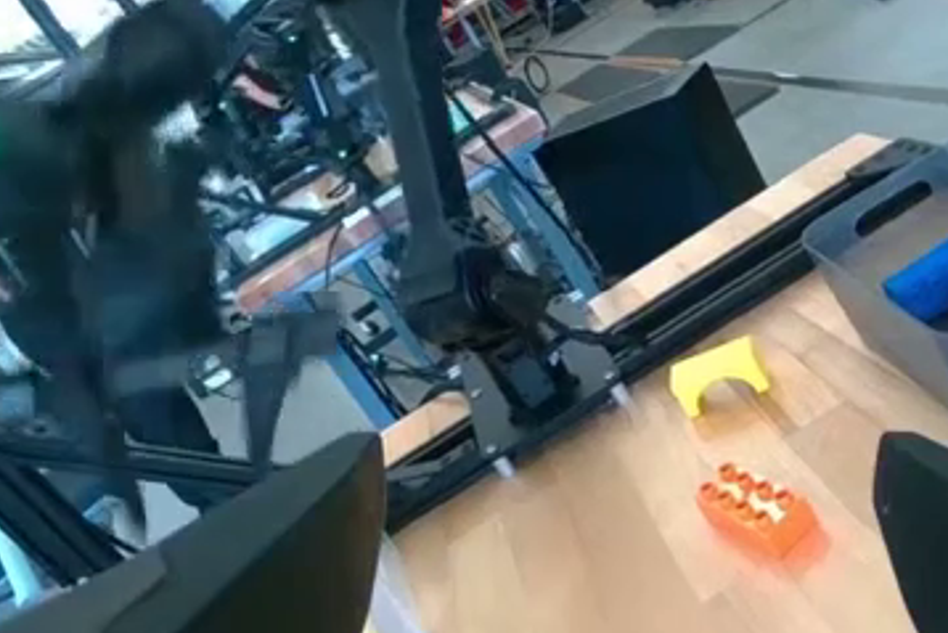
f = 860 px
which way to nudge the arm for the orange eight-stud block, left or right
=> right
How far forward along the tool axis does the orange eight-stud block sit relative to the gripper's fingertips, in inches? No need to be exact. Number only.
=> 12
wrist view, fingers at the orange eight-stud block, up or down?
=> down
